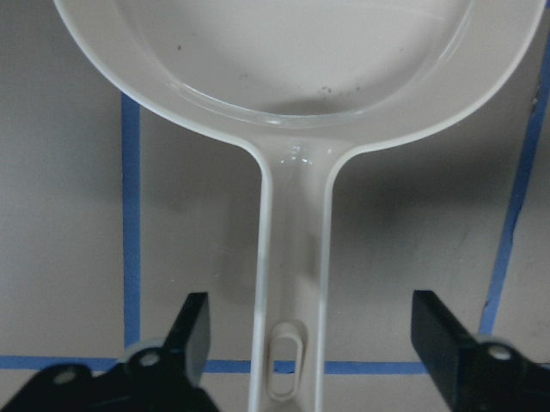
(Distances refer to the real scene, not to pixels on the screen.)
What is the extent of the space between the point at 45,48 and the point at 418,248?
242mm

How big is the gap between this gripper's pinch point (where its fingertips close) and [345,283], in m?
0.104

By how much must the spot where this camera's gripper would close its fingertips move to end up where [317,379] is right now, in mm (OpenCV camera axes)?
(4, 38, 17)

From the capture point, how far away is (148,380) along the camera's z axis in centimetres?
9.3

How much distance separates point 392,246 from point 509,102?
111mm

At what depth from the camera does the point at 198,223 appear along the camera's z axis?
23.9 centimetres

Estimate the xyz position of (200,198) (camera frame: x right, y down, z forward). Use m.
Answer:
(-0.048, -0.004, 0.236)

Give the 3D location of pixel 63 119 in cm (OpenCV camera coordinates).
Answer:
(-11.9, -4.6, 21.8)

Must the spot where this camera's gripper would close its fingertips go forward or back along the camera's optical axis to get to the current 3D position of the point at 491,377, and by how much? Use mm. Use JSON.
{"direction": "back", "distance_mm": 67}

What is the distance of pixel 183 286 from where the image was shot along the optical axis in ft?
0.813

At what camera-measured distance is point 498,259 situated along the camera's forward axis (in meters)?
0.264

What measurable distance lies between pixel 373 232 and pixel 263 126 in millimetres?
99

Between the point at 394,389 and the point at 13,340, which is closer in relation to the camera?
the point at 13,340

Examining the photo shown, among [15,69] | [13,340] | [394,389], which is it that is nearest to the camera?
[15,69]

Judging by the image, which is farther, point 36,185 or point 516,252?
point 516,252

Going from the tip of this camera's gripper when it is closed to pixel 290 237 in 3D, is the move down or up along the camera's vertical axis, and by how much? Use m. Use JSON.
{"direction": "up", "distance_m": 0.024}

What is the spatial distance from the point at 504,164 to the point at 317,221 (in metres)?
0.145

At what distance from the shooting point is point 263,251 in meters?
0.174

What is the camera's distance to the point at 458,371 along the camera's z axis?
110mm

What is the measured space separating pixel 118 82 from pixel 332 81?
11.1cm

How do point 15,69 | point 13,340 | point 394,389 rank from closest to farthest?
point 15,69
point 13,340
point 394,389

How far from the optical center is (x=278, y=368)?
26.7 centimetres

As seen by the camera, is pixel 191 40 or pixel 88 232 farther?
pixel 88 232

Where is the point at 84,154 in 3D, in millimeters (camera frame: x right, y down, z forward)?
(-110, -28, 224)

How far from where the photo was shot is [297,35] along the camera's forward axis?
0.216 m

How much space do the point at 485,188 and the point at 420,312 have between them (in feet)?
0.481

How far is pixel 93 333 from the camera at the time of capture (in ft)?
0.819
